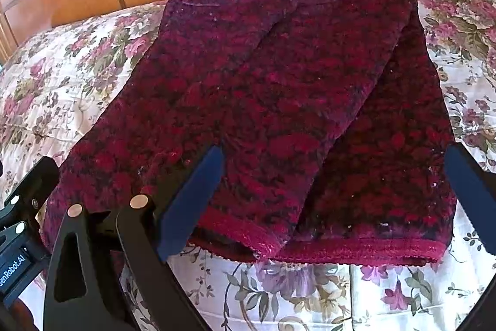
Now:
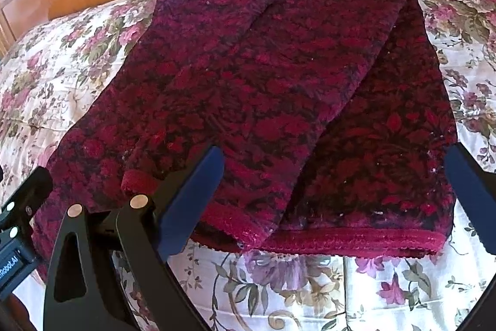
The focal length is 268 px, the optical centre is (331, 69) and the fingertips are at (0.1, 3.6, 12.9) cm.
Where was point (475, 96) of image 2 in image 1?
[474, 112]
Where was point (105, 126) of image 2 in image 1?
[115, 140]
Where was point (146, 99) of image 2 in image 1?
[157, 114]
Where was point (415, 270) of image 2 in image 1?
[417, 278]
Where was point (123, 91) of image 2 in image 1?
[132, 106]
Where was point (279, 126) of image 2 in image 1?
[290, 145]
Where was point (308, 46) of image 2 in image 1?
[314, 65]
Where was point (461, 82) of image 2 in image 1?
[461, 98]
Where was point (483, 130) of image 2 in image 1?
[481, 145]
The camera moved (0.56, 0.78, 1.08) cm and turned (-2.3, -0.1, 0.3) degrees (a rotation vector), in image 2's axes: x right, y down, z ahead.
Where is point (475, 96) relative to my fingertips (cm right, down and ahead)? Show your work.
In image 1: (474, 112)
Lens distortion: too large to triangulate
Depth by eye ~ 27.3 cm
Right of the camera ~ 16.5 cm
Down from the camera ~ 3.1 cm
From the fingertips = (right, down, depth) - fingertips = (16.5, 3.1, 27.3) - (0.1, 3.6, 12.9) = (16.4, -0.5, 14.4) cm
If I closed now, would that point be between the fingertips? no
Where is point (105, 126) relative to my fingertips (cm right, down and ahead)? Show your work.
In image 1: (115, 140)
Lens distortion: too large to triangulate
Depth by eye ~ 19.8 cm
Right of the camera ~ -23.5 cm
Down from the camera ~ 5.9 cm
From the fingertips = (right, down, depth) - fingertips = (-23.5, 5.9, 19.8) - (0.1, 3.6, 12.9) = (-23.6, 2.3, 6.9) cm
If I closed now, would that point be between the fingertips? no
